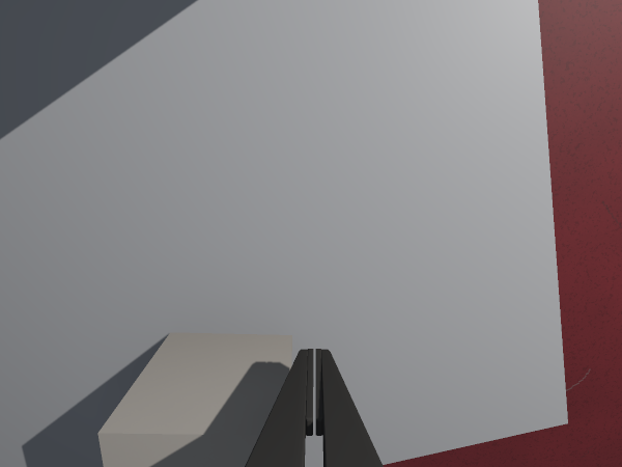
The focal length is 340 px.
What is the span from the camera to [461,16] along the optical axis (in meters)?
0.117

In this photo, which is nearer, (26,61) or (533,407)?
(26,61)

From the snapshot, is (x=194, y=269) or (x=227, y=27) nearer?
(x=227, y=27)

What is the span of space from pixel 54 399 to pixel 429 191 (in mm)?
188

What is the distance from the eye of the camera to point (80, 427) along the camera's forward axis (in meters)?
0.162

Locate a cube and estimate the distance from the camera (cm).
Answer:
(195, 410), 10.7 cm

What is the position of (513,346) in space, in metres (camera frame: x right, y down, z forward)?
(0.091, 0.050, 0.151)

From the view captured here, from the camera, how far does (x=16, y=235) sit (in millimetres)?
137

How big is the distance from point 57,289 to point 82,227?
30 mm

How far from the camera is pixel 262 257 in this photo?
0.458 feet

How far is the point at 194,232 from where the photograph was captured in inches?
5.39

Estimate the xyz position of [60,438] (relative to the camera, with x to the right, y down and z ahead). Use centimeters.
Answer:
(-11.8, 9.7, 16.3)

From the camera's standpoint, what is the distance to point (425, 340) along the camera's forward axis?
0.493 feet

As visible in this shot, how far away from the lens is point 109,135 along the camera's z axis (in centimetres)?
12.7

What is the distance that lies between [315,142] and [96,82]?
7.9 centimetres

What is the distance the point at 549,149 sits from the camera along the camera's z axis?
12.9cm

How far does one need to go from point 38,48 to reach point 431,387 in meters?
0.204
